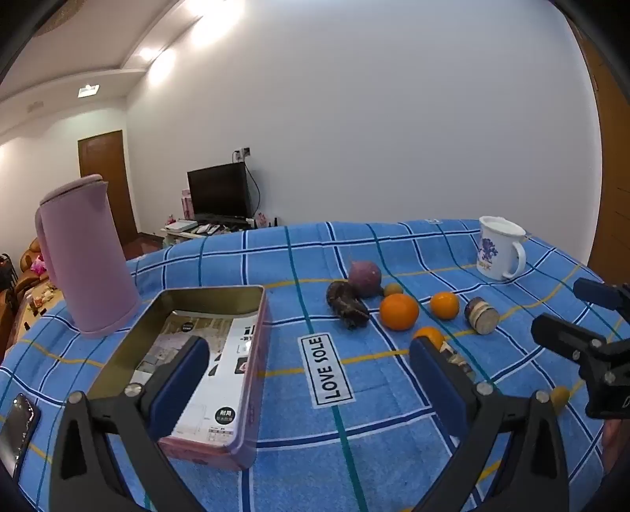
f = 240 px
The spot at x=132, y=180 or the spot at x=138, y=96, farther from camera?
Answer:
The spot at x=132, y=180
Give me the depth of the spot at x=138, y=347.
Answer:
About 21.5 cm
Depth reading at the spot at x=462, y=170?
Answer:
About 101.4 cm
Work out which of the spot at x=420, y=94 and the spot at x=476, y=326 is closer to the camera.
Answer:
The spot at x=476, y=326
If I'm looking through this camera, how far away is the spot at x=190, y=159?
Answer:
About 207.8 cm
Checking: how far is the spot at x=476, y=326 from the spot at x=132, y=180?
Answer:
About 454.1 cm
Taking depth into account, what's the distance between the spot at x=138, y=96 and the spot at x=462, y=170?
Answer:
About 421.6 cm
